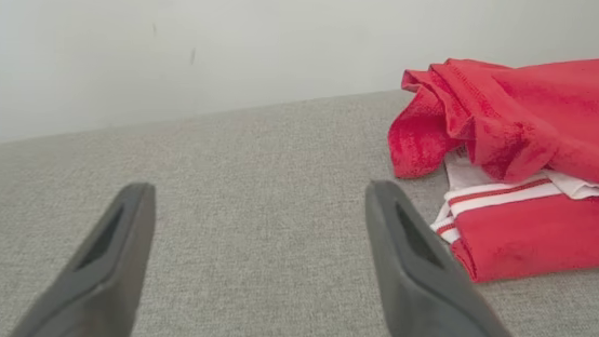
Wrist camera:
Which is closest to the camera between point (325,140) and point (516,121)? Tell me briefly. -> Out of point (325,140) and point (516,121), closest to the camera is point (516,121).
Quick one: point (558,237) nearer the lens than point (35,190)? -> yes
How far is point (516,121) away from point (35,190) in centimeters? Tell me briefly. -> The segment joining point (516,121) and point (35,190) has a length of 28 centimeters.
